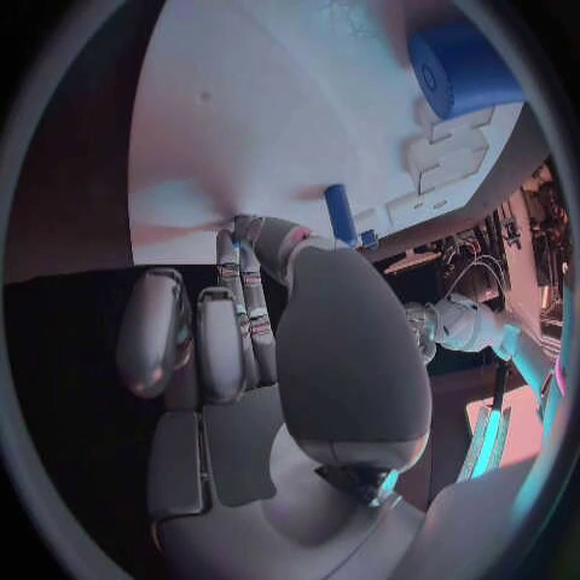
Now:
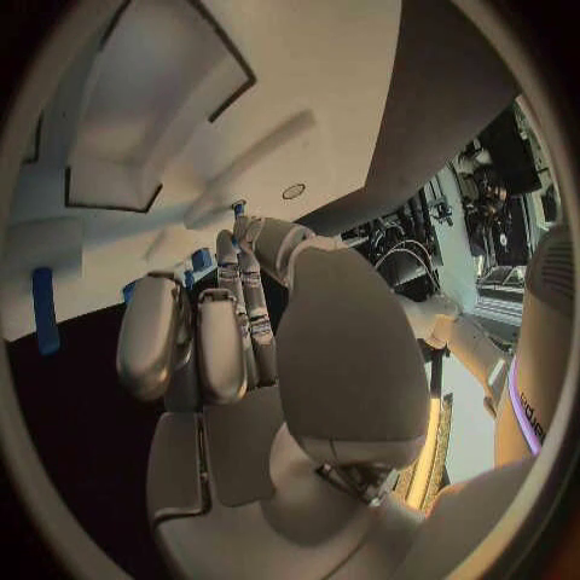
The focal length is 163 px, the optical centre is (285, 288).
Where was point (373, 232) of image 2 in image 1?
[446, 248]
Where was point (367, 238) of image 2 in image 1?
[440, 254]
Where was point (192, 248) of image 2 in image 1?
[367, 227]
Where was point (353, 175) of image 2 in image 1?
[462, 198]
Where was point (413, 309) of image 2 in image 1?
[489, 315]
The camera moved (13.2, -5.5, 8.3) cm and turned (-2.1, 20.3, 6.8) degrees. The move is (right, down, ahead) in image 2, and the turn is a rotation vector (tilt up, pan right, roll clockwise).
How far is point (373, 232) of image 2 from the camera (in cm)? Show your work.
In image 1: (446, 248)
Lens distortion: too large to triangulate
Estimated depth ≈ 125.1 cm
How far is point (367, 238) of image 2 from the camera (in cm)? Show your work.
In image 1: (440, 254)
Lens distortion: too large to triangulate
Estimated depth ≈ 135.7 cm
